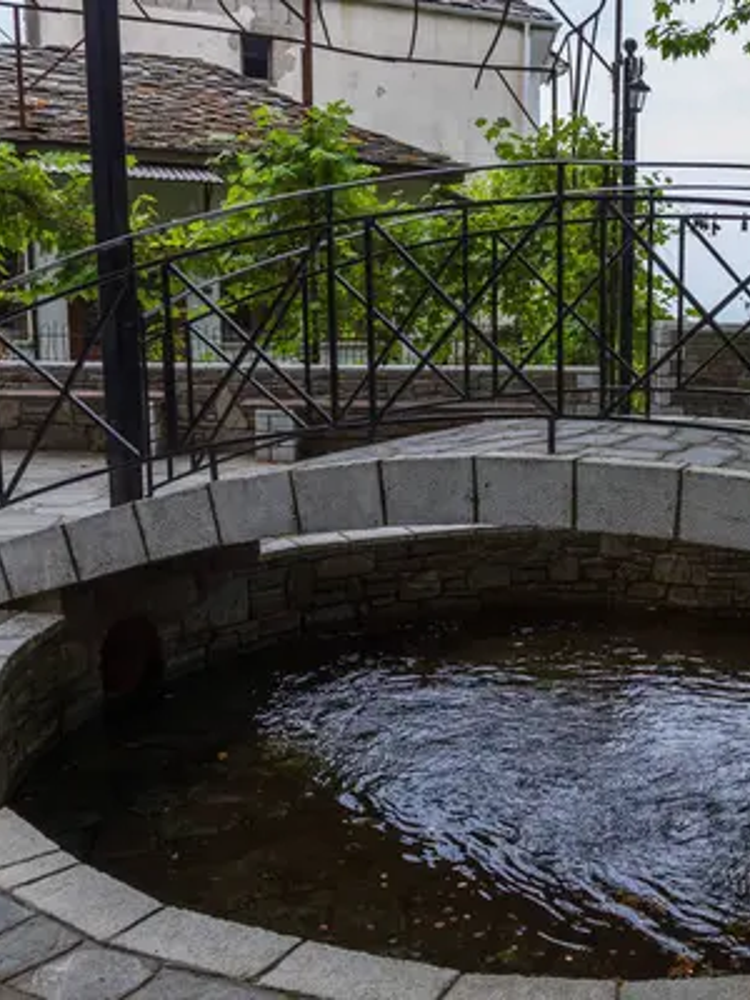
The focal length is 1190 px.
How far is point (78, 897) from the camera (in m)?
3.148
